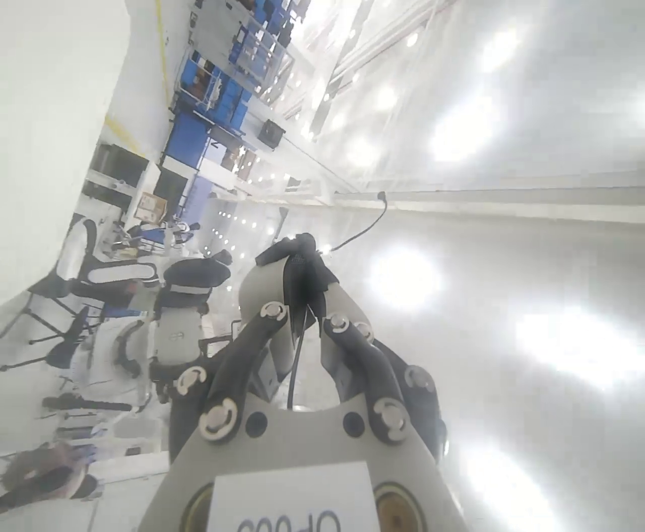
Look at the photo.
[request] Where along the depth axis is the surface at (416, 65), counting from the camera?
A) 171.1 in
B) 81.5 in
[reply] A) 171.1 in
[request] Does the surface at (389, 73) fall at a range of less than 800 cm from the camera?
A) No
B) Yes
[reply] B) Yes
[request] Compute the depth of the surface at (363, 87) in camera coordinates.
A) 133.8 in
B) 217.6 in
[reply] B) 217.6 in
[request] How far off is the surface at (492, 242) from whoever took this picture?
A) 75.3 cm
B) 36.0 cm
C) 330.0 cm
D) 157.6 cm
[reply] C) 330.0 cm
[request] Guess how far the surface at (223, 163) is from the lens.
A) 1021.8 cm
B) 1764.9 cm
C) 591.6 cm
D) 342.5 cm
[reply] C) 591.6 cm
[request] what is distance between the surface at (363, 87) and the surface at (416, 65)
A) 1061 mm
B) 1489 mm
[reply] B) 1489 mm
